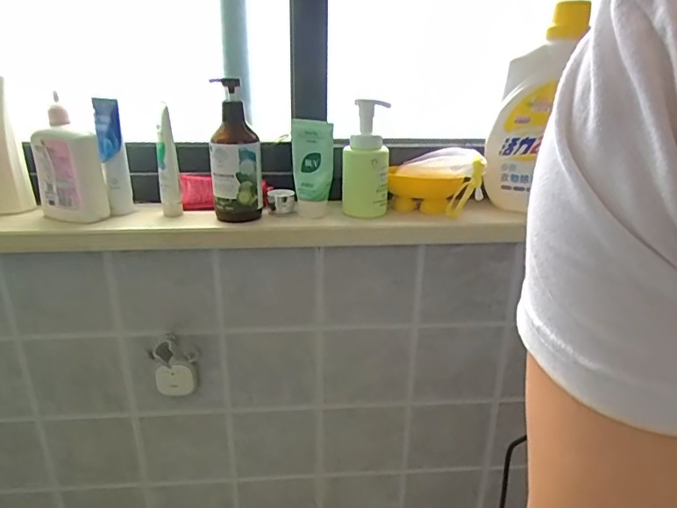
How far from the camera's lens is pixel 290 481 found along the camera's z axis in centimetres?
90.0

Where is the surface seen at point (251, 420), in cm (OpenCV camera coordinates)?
(-14.2, 27.2, 84.5)

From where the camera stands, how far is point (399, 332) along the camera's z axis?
2.649ft

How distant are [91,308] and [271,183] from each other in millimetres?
321

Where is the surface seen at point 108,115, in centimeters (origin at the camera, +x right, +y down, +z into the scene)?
(-30.3, -18.3, 68.4)

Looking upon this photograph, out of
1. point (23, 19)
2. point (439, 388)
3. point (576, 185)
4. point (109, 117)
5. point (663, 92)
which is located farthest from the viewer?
point (439, 388)

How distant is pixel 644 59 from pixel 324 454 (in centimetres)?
83.3

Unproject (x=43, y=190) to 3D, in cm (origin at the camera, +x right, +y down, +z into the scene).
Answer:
(-40.6, -8.7, 71.4)

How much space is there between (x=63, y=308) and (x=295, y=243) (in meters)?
0.358

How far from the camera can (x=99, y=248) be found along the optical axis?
26.97 inches

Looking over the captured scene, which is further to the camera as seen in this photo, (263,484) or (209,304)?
(263,484)

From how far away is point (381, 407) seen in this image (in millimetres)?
856

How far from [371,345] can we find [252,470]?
1.015 ft

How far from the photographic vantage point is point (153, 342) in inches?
30.76

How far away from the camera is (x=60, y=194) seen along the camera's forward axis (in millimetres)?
695

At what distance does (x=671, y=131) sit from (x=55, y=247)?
697 millimetres

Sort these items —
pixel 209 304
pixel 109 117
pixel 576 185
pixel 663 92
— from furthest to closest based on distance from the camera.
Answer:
pixel 209 304 > pixel 109 117 > pixel 576 185 > pixel 663 92

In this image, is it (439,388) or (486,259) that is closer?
(486,259)

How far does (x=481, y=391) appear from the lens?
2.816 feet

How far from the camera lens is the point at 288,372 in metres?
0.822

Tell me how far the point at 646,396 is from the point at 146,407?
2.550 feet

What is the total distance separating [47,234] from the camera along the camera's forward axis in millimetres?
663

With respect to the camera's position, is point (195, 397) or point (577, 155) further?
point (195, 397)
